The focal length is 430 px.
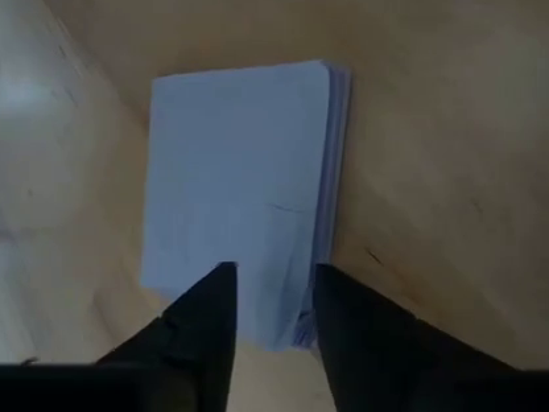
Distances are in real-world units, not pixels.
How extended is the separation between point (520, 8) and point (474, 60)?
0.50 inches

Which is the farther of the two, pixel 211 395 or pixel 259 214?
pixel 259 214

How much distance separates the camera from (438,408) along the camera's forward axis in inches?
2.11

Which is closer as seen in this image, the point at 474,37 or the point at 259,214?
the point at 474,37

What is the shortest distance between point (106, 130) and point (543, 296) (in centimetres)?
16.1

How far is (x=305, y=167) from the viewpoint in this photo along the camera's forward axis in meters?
0.113

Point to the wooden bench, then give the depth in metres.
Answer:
(479, 128), 0.100 metres

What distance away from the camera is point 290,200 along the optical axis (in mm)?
116

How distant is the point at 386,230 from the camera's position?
112 mm

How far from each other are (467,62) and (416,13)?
0.018 m

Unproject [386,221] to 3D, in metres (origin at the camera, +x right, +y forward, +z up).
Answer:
(0.028, 0.111, -0.004)

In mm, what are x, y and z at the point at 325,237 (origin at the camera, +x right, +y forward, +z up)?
(13, 115, -8)

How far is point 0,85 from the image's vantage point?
22.7cm

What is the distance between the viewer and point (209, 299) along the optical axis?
8.1 cm

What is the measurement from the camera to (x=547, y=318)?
9.3cm

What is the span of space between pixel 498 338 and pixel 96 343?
0.526 ft

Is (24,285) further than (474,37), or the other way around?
(24,285)

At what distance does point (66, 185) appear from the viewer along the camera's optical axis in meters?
0.195
